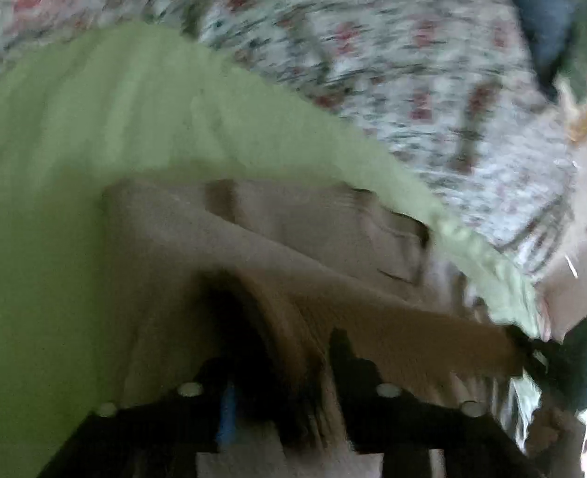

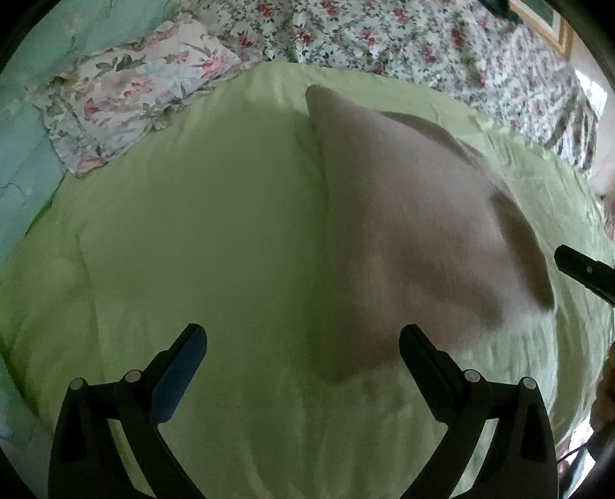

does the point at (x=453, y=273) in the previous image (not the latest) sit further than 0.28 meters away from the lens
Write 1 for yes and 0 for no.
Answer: 1
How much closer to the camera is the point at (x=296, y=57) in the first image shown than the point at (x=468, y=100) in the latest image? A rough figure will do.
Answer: 0.11 meters
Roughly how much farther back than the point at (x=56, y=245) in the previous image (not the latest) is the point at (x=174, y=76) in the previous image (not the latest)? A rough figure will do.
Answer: 0.11 meters
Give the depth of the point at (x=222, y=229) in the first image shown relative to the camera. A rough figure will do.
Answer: 0.16 meters
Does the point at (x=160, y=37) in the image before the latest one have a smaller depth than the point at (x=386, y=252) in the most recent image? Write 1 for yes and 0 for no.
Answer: 0
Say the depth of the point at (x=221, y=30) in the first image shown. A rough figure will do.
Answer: 0.29 meters
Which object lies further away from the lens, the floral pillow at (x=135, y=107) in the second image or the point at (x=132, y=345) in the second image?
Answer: the floral pillow at (x=135, y=107) in the second image
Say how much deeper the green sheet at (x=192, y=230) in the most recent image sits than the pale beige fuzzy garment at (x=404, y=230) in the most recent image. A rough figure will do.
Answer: 0.06 meters
